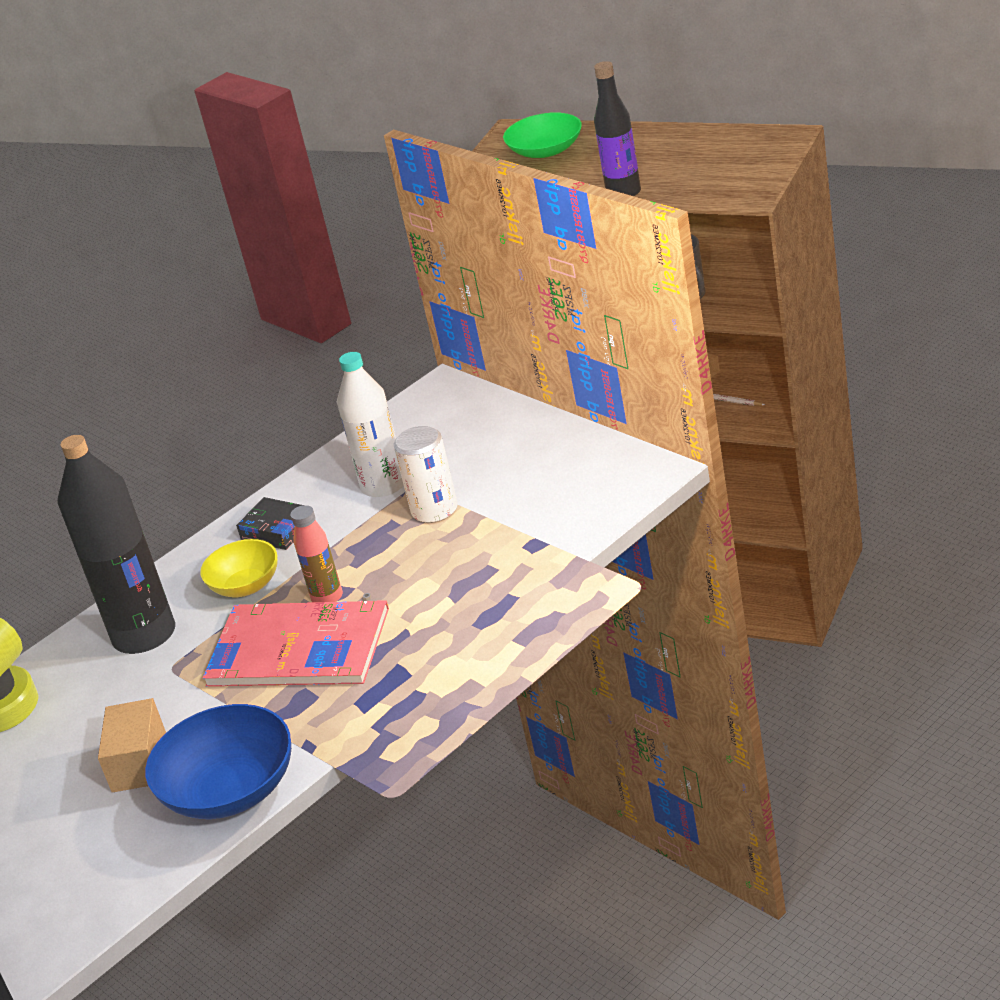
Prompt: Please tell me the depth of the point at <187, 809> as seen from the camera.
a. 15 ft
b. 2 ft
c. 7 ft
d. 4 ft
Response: c. 7 ft

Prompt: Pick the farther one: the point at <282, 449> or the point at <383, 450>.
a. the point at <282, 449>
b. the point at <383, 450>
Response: a. the point at <282, 449>

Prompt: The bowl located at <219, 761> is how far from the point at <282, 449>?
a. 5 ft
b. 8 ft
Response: b. 8 ft

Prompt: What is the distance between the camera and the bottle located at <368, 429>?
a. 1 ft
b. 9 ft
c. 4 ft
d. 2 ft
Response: b. 9 ft

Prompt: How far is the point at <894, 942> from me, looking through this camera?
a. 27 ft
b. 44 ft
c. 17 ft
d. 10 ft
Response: d. 10 ft

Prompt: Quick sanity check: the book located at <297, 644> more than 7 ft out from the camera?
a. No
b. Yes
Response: b. Yes

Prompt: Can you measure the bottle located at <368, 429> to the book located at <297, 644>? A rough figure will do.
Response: 1 ft.

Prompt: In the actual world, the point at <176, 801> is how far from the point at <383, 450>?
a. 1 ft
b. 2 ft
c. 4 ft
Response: b. 2 ft

